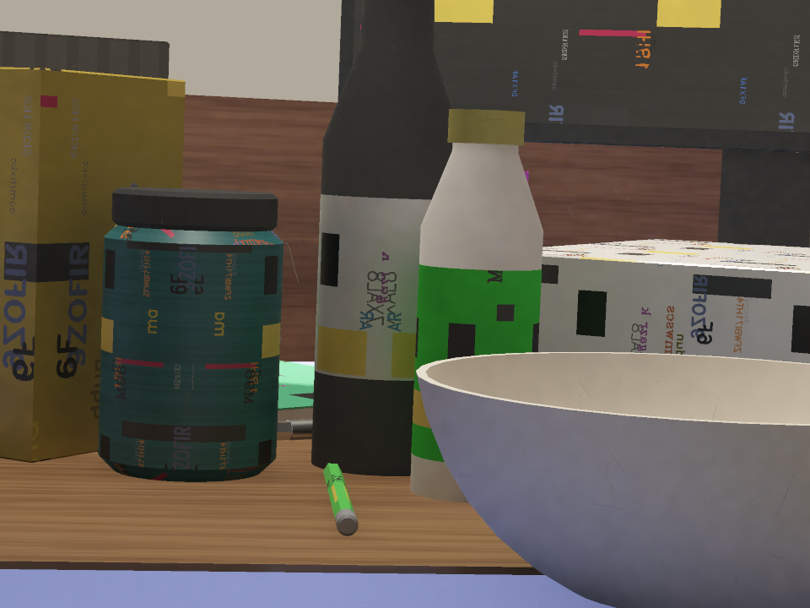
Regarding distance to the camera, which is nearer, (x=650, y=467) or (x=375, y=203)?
(x=650, y=467)

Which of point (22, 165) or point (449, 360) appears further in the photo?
point (22, 165)

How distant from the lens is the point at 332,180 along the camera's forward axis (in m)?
0.793

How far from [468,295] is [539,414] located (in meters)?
0.207

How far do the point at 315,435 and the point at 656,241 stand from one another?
0.973 feet

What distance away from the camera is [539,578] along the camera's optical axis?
621mm

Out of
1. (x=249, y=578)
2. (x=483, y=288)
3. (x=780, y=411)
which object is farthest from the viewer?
(x=483, y=288)

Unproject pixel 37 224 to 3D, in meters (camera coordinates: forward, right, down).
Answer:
(0.779, -0.150, -0.033)

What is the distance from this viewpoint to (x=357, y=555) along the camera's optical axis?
63.2 centimetres

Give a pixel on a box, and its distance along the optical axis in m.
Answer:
(62, 237), 0.792 m

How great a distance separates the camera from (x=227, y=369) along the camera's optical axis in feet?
2.468

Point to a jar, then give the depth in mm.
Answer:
[191, 334], 747 mm

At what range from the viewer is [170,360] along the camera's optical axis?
0.747 meters

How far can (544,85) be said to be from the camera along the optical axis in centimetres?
118.0

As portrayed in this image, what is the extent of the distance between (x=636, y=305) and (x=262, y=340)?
16.9 cm

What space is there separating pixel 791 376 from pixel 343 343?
0.201 meters

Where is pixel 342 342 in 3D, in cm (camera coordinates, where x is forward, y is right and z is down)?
(79.1, -2.6, 1.6)

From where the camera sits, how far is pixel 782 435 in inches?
19.99

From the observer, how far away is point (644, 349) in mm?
824
